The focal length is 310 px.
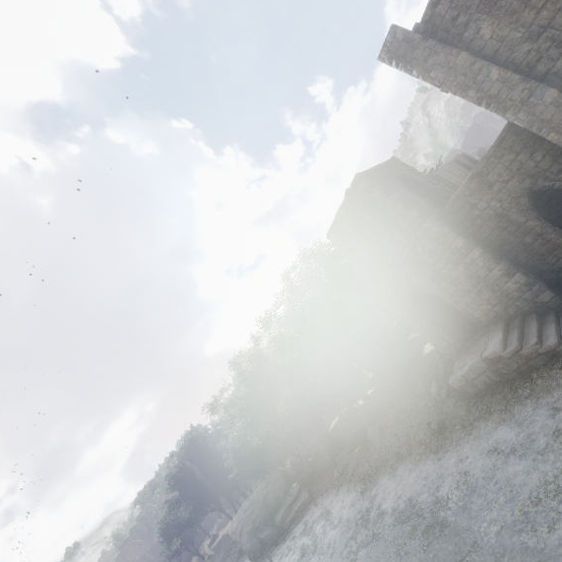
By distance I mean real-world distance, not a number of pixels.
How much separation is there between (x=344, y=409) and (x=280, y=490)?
10077mm

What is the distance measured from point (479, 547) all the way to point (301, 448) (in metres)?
34.0

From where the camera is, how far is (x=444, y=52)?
11554mm

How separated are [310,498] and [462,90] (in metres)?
29.0

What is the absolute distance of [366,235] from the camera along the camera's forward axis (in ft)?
56.0

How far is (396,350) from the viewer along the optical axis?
109 feet

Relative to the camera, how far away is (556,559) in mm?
8207

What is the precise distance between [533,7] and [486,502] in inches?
676

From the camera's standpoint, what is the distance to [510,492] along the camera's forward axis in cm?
1063

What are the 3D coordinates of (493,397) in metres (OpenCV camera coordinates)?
(9.58, 5.18, 13.88)

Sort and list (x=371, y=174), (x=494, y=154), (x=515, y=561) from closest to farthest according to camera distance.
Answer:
(x=515, y=561) < (x=494, y=154) < (x=371, y=174)

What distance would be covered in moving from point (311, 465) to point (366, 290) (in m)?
19.2

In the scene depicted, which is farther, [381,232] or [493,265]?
[381,232]

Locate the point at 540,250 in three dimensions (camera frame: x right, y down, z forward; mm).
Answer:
(11656, -1379, 13542)

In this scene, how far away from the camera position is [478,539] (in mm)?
10623

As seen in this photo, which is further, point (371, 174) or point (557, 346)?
point (371, 174)

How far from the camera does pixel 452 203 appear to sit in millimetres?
14791

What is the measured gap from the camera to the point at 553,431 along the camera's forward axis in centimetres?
1044

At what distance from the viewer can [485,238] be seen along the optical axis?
1465 centimetres

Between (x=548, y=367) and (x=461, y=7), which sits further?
(x=548, y=367)

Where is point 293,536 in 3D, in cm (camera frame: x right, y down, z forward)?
(112, 1993, 2521)

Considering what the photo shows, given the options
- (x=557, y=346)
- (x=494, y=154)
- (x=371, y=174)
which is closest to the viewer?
(x=557, y=346)

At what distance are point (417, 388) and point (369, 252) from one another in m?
9.79
